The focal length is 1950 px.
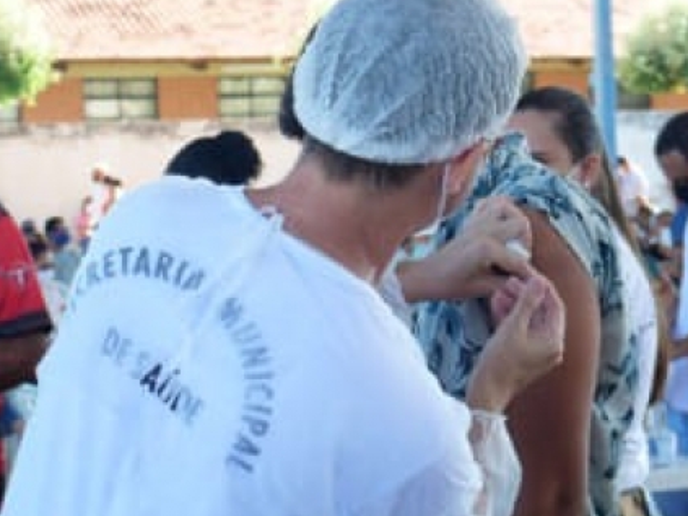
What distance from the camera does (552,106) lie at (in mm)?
4003

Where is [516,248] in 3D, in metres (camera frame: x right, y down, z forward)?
(0.22, -0.01, 2.47)

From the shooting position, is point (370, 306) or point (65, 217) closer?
point (370, 306)

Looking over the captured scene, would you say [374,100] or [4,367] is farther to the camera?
[4,367]

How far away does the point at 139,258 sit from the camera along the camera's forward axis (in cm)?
199

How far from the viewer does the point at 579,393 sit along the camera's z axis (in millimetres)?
2513

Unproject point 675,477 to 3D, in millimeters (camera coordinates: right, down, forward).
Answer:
(1013, 671, 5924)

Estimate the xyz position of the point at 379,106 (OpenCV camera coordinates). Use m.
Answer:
(0.04, -0.15, 1.93)

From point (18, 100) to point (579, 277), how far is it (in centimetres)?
4166

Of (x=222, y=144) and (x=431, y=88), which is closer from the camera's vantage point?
(x=431, y=88)

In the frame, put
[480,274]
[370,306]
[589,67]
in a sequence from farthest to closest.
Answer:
[589,67] > [480,274] > [370,306]

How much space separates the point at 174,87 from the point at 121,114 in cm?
139

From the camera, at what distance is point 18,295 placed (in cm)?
431

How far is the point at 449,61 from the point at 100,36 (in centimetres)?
4272

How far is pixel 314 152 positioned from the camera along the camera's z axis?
2.01 m

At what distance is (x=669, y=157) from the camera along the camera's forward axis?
6.75m

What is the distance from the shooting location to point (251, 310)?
187cm

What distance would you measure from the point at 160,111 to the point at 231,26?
8.37ft

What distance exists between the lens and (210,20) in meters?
45.1

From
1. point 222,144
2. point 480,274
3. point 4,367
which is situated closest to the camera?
point 480,274

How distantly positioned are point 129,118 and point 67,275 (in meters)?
28.7

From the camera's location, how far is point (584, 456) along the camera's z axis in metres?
2.55

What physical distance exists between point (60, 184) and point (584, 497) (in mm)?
35777
